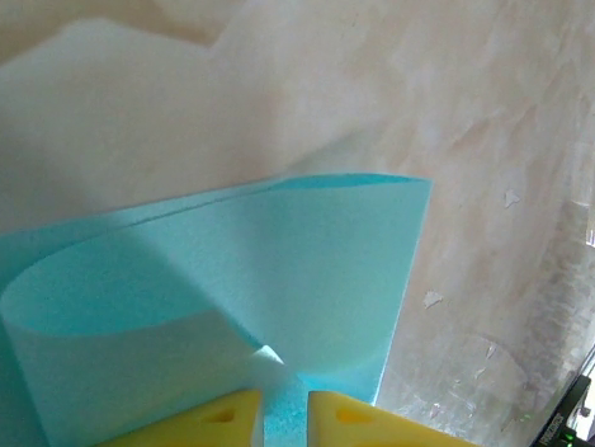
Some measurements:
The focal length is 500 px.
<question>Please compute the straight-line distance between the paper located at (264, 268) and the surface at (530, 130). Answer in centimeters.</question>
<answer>about 12.4 centimetres</answer>
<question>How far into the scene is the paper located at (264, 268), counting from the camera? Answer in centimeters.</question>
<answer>about 8.4 centimetres</answer>
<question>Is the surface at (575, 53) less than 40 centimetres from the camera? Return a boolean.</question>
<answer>true</answer>
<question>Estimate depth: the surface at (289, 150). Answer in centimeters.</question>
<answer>about 8.2 centimetres</answer>
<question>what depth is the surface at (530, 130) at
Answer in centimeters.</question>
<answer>about 16.8 centimetres</answer>
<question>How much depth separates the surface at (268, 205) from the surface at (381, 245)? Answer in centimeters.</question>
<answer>about 2.9 centimetres</answer>
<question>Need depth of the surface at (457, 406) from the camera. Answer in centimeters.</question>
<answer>about 19.5 centimetres</answer>
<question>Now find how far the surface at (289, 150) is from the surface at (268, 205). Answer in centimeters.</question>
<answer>about 1.0 centimetres</answer>
